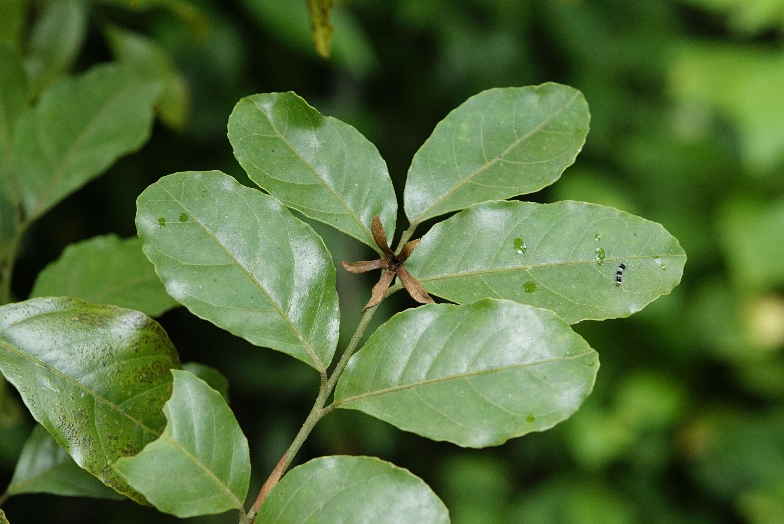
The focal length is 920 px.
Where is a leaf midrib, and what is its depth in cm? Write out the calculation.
Location: (450, 377)
Edges: (335, 403), (593, 351)
Size in the image = sqrt((593 - 335)^2 + (403 - 351)^2) = 263 px
Actual size: about 6.4 cm
Distance = focal length * actual size / size in the image = 920 * 6.4 / 263 = 22.4 cm
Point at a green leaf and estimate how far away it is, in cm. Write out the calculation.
Location: (549, 257)
Edges: (415, 253), (683, 264)
Size in the image = sqrt((683 - 415)^2 + (264 - 253)^2) = 268 px
Actual size: about 6.9 cm
Distance = focal length * actual size / size in the image = 920 * 6.9 / 268 = 23.7 cm
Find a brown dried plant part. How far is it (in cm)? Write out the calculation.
Location: (390, 268)
Edges: (370, 227), (419, 303)
Size in the image = sqrt((419 - 370)^2 + (303 - 227)^2) = 90 px
Actual size: about 2.4 cm
Distance = focal length * actual size / size in the image = 920 * 2.4 / 90 = 24.5 cm
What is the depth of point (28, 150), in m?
0.322
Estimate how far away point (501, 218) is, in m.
0.240
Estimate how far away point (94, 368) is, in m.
0.234
